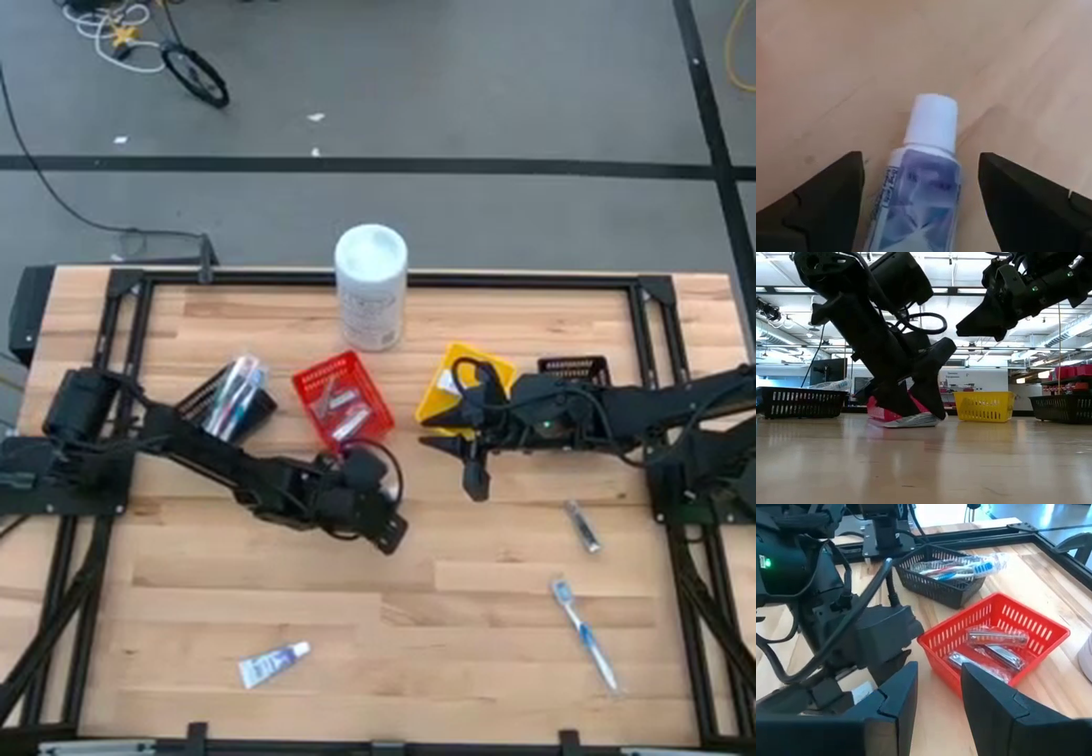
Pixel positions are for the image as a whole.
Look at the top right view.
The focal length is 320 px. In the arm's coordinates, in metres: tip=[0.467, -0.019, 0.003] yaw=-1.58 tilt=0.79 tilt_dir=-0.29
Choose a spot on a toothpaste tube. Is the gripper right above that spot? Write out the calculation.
Toothpaste tube: at (919, 192)
Spot straight below the gripper: (922, 169)
Error right in the picture ≈ -0.006 m
Error up in the picture ≈ -0.009 m
Picture right, in the arm's axes = (cos(yaw), sin(yaw)) = (cos(-1.58), sin(-1.58)) = (-0.009, -1.000)
Picture up, in the arm's axes = (-sin(yaw), cos(yaw)) = (1.000, -0.009)
Move = error right × picture right + error up × picture up = -0.006 × (-0.009, -1.000) + (-0.009) × (1.000, -0.009) = (-0.009, 0.006) m
New position = tip + move = (0.467, -0.019) + (-0.009, 0.006) = (0.458, -0.013) m
Length of the move = √((-0.009)² + 0.006²) = 0.011 m
Lined up (within 0.02 m)? 0.011 < 0.02, so yes
